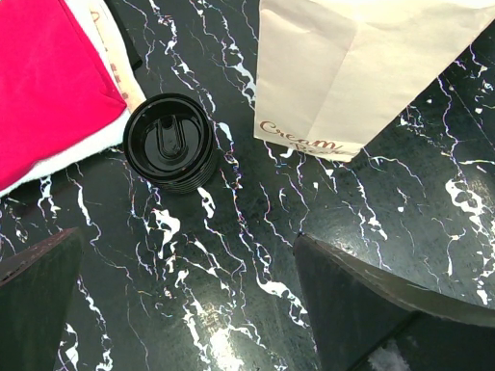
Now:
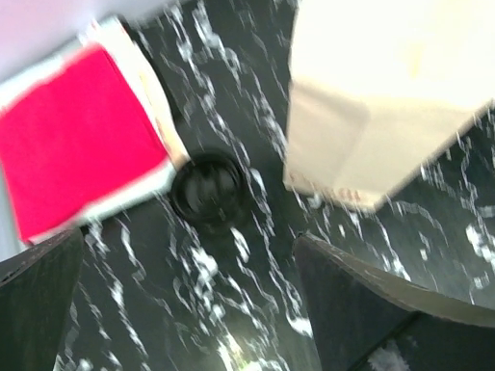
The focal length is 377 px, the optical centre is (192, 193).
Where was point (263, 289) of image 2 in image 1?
[232, 252]
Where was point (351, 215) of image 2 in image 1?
[327, 170]
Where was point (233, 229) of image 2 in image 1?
[199, 188]
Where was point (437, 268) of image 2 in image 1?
[414, 223]
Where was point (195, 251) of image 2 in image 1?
[157, 211]
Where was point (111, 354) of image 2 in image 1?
[67, 325]
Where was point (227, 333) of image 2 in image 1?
[194, 300]
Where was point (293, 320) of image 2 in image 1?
[263, 283]
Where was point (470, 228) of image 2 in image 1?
[450, 183]
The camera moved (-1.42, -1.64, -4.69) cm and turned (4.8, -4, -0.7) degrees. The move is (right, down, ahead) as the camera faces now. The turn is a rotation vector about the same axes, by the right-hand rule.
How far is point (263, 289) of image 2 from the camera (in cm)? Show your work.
Same point in image 1: (232, 252)
Lens distortion: small
With the camera's turn undone = (232, 252) rotated by (-4.8, 4, 0.7) degrees = (259, 286)
Shift in x = 259 - 263 = -4 px, too small to triangulate
Depth ≈ 45.7 cm
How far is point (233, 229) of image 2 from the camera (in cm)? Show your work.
Same point in image 1: (199, 188)
Lens distortion: small
With the camera's turn undone = (199, 188) rotated by (-4.8, 4, 0.7) degrees = (225, 220)
Shift in y = 220 - 229 = -9 px, too small to triangulate
Depth ≈ 48.6 cm
